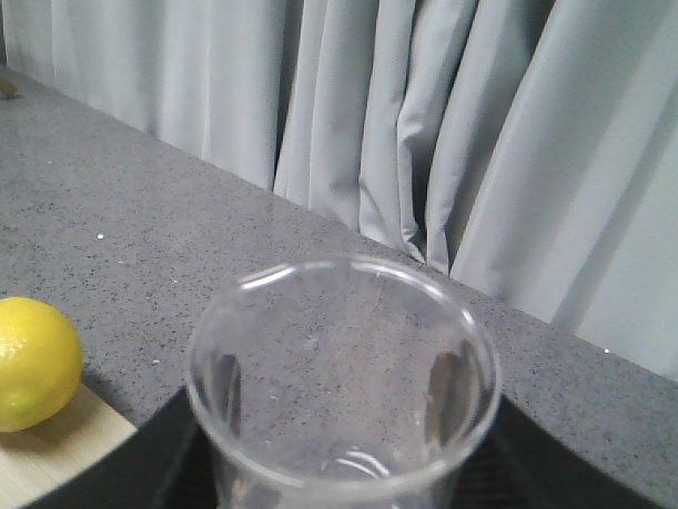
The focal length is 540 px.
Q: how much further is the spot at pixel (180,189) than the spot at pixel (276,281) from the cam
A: about 507 millimetres
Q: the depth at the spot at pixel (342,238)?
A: about 579 millimetres
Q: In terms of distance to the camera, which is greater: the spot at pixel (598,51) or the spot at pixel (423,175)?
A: the spot at pixel (423,175)
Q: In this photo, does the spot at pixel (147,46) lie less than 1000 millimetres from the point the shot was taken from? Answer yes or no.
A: yes
